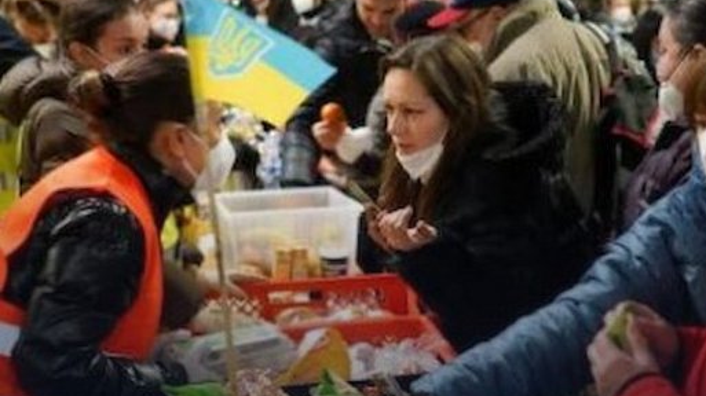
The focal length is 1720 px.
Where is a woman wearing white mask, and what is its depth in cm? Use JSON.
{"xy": [467, 193], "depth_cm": 389.2}
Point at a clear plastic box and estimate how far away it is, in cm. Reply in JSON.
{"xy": [288, 224], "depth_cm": 494.4}
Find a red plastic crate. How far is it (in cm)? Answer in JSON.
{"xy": [328, 289], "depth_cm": 452.6}
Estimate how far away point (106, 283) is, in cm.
354.8
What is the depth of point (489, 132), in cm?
397.1
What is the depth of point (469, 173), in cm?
390.8
